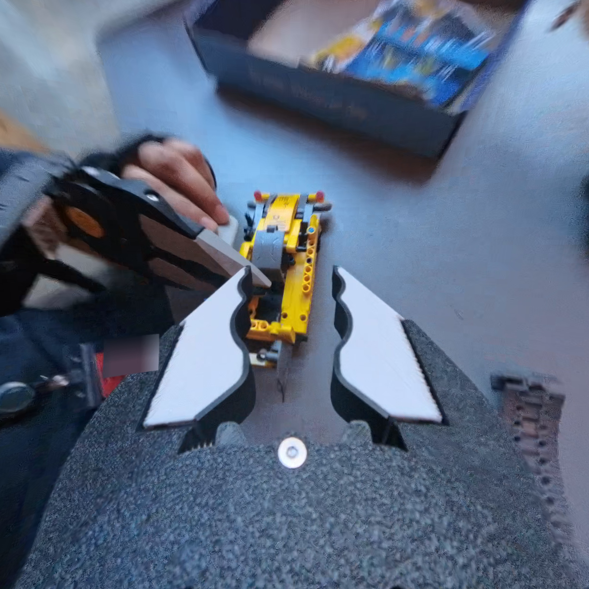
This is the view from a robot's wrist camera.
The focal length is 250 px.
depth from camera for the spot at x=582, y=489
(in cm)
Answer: I'd estimate 17.6 centimetres.
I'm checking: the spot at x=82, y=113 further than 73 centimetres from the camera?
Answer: Yes
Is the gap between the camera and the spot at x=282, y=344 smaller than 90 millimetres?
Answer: No
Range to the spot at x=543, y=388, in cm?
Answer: 17.8 centimetres, roughly.
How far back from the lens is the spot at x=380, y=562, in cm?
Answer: I'd say 3.8 centimetres.
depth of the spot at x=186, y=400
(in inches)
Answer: 2.6 inches from the camera.
